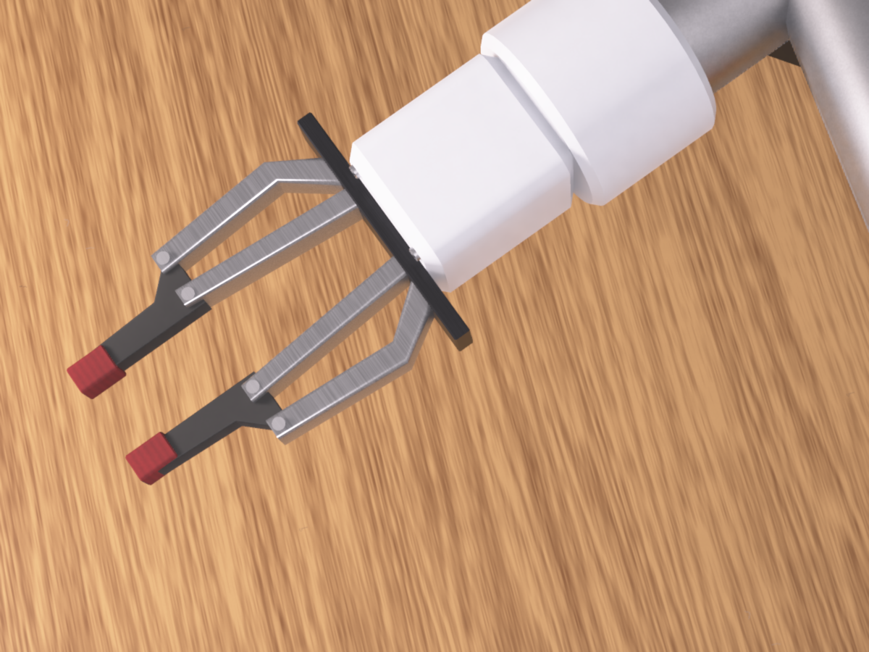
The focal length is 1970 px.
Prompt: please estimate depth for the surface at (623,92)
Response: Roughly 0.629 metres from the viewpoint.

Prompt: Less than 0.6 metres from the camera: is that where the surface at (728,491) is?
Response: No.

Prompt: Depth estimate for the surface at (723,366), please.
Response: The camera is 0.901 metres from the surface at (723,366).

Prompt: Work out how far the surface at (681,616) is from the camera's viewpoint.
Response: 0.864 metres from the camera.

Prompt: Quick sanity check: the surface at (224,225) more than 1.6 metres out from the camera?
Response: No.

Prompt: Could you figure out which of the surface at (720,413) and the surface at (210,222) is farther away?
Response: It's the surface at (720,413).

